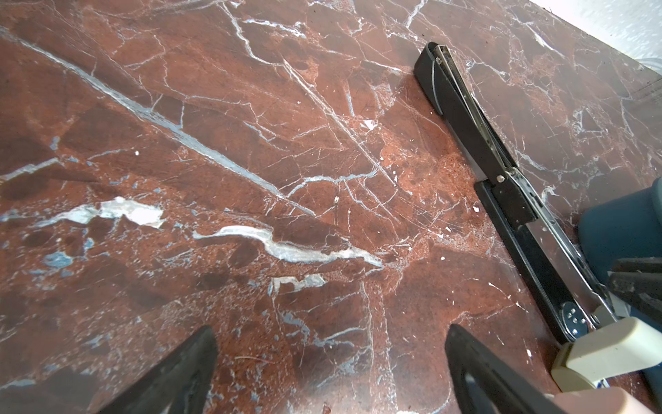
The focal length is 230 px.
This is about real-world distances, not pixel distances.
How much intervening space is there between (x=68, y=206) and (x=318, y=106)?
172 mm

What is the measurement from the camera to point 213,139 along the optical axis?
0.537ft

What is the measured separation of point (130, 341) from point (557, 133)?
18.38 inches

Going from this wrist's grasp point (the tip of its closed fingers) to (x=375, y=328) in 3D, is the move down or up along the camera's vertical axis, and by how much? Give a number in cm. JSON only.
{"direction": "down", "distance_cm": 2.6}

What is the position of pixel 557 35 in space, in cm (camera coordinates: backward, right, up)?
(-40.8, 40.1, 27.9)

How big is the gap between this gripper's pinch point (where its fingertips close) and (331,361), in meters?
0.062

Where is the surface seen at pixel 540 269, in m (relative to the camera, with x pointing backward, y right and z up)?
(-0.206, 0.187, -0.053)

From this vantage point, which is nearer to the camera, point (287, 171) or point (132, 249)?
point (132, 249)

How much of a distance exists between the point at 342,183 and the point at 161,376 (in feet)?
0.474

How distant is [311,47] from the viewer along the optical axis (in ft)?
0.720

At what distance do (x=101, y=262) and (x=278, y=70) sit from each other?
0.174 m

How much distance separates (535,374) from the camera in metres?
0.183

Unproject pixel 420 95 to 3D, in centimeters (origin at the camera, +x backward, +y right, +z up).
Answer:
(-24.5, 9.5, 10.8)

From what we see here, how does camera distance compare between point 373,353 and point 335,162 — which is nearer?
point 373,353

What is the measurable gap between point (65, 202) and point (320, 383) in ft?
0.563

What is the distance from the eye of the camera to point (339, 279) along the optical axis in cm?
15.9

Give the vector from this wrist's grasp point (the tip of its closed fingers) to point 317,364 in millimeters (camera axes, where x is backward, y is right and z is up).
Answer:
(-45, -7, -38)

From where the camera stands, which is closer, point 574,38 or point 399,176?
point 399,176

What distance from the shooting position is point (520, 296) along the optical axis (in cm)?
20.4

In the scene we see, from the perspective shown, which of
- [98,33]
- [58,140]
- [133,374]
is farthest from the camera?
[98,33]

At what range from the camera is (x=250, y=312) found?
138 mm

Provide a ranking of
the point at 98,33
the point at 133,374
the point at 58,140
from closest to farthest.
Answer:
the point at 133,374, the point at 58,140, the point at 98,33

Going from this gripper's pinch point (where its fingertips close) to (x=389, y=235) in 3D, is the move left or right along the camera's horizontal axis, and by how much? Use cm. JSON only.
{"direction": "right", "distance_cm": 4.7}

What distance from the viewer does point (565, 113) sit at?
1.080ft

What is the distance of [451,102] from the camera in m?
0.227

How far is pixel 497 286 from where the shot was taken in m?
0.199

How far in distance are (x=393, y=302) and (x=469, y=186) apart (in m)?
0.135
